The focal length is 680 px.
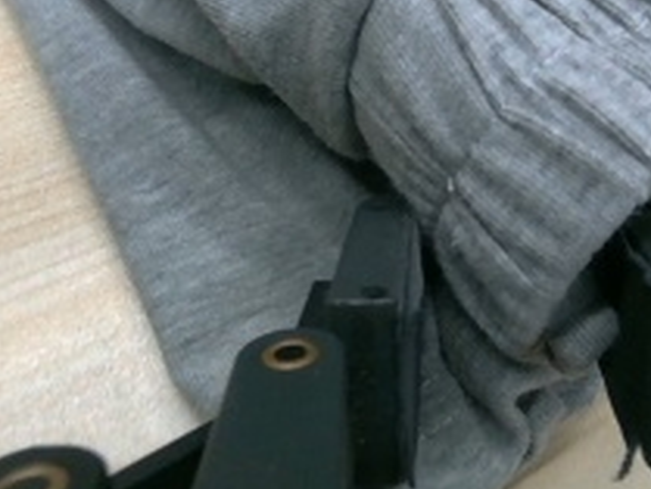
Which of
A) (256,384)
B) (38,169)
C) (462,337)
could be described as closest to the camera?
(256,384)

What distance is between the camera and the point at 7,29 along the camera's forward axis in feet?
0.422

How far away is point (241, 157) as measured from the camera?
10.4 cm

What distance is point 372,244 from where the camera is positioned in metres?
0.086

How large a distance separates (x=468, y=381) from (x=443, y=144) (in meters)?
0.033

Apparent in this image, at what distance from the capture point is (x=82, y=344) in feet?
0.375

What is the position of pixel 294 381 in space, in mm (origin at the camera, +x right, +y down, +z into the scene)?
(-3, 13, 66)

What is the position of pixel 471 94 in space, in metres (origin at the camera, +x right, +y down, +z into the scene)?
(0.018, -0.018, 0.079)

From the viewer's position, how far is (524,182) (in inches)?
3.07

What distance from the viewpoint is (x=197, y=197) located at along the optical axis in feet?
0.334

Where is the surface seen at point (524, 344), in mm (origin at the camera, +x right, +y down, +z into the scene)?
(25, 13, 84)

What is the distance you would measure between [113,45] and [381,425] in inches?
3.02

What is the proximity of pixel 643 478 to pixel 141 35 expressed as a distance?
0.110m

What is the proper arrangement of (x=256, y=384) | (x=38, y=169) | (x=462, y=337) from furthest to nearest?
(x=38, y=169) → (x=462, y=337) → (x=256, y=384)

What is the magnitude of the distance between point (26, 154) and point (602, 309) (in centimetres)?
10.0

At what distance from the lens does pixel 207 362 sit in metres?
0.093

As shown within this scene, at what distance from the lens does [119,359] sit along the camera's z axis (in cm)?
11.3

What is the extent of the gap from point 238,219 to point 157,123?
0.020 m

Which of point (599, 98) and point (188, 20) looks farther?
point (188, 20)

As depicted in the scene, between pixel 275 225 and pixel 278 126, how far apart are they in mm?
19

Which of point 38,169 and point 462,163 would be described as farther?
point 38,169

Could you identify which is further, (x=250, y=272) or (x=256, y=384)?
(x=250, y=272)

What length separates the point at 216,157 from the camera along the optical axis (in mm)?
104
